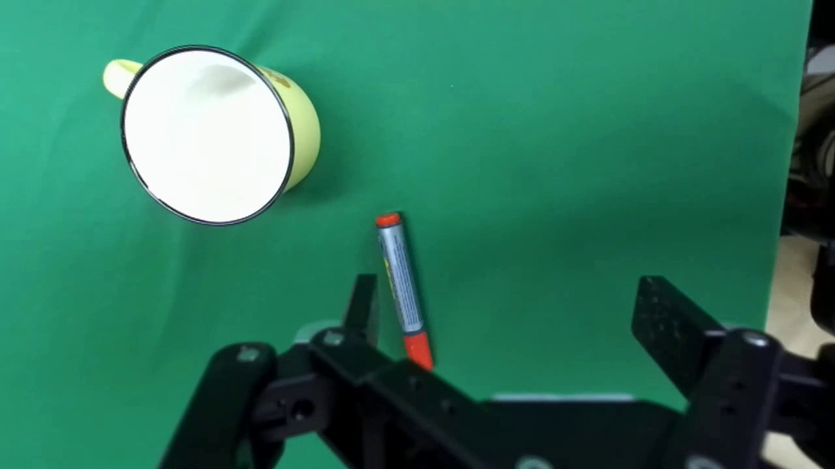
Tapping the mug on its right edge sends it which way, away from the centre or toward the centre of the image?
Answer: away from the centre
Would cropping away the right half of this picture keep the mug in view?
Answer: yes
